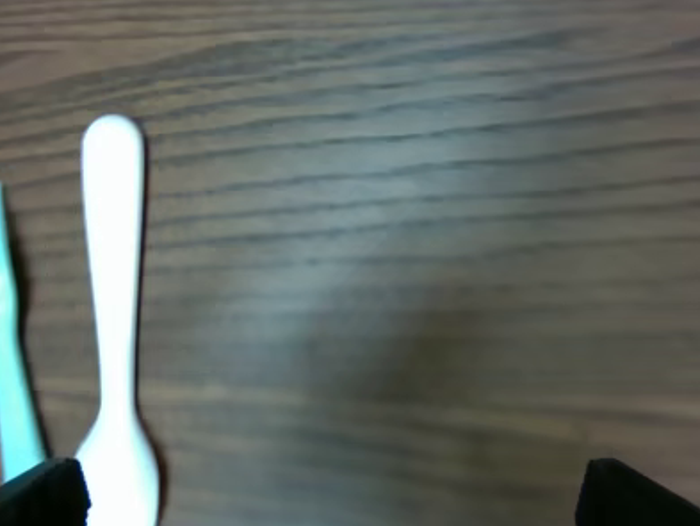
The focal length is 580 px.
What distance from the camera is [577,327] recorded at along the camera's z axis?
192mm

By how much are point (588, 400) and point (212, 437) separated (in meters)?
0.130

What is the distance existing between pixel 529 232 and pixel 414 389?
6.5 cm

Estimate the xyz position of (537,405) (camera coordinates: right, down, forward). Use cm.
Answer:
(6.2, 4.8, 19.4)

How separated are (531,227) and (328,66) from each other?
0.086 metres

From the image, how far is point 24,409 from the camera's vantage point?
205mm

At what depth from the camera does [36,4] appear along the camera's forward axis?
20.5cm

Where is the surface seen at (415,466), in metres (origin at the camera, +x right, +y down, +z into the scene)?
(0.023, 0.070, 0.198)

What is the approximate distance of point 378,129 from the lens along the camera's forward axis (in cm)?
19.6

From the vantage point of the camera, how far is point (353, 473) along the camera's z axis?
20.0cm

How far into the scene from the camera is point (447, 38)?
0.636 feet

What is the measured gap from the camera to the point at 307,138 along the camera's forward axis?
0.198 m

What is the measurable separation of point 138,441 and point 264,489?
1.91 inches

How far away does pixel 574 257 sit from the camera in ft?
0.630

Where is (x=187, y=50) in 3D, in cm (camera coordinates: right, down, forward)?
(-5.7, -7.4, 20.1)

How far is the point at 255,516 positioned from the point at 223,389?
0.047 meters

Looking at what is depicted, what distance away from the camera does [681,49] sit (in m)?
0.188

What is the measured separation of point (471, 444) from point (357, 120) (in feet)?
0.381
